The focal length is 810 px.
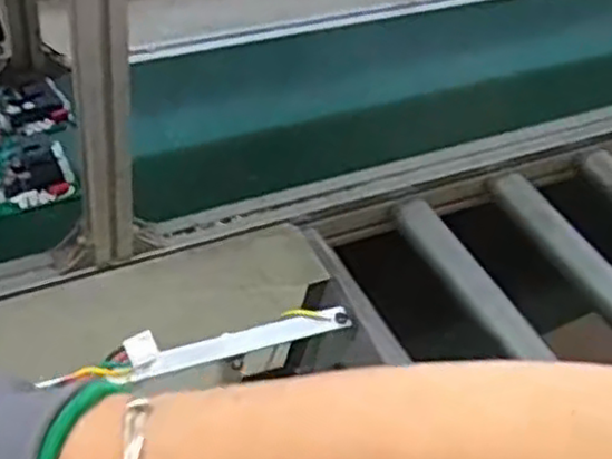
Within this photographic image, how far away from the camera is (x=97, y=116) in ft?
2.298

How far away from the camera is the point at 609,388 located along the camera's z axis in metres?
0.231

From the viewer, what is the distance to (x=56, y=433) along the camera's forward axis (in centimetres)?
27.6

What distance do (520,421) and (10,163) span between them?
797mm

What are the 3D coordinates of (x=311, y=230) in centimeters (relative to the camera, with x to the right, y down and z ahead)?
(0.6, 0.1, 94.8)

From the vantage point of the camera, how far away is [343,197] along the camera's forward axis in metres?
0.983

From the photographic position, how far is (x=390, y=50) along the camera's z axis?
125.1 cm

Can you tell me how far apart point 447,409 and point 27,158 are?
772 millimetres

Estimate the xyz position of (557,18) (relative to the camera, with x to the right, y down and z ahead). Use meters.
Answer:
(0.420, -0.353, 1.388)

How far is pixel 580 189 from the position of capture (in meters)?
1.110

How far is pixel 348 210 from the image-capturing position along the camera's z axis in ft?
3.235

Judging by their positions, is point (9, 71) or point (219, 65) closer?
point (9, 71)

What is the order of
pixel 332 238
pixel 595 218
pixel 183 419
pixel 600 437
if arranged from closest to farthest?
pixel 600 437 → pixel 183 419 → pixel 332 238 → pixel 595 218

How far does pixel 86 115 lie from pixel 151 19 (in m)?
0.444

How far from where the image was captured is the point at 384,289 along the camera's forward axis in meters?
1.126

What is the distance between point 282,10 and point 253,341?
0.876 meters

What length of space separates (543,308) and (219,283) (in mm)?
491

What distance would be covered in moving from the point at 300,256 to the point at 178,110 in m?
0.285

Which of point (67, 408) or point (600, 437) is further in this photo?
point (67, 408)

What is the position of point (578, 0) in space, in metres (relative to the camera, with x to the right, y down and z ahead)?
(0.467, -0.395, 1.432)

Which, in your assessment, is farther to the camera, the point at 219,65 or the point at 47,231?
the point at 219,65

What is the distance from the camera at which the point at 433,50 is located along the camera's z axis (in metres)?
1.273

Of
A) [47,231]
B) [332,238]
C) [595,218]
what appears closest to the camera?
[47,231]
